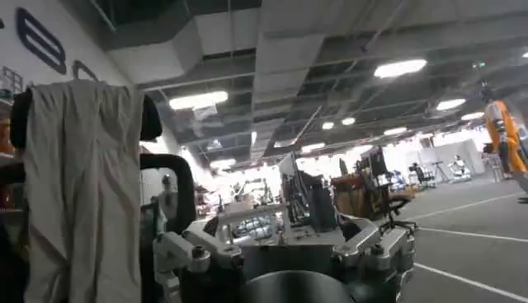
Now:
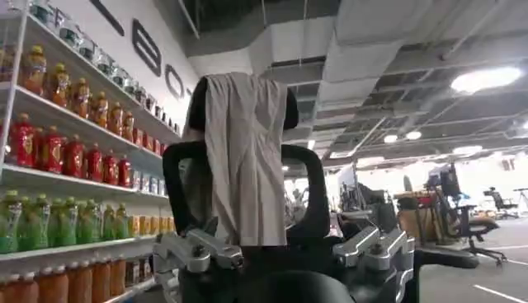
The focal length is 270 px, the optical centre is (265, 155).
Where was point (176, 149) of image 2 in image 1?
moved
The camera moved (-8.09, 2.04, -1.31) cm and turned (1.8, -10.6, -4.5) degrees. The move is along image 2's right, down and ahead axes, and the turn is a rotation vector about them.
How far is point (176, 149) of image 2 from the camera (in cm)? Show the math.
Match in image 1: it moved, so can't triangulate
Depth: about 40.8 cm
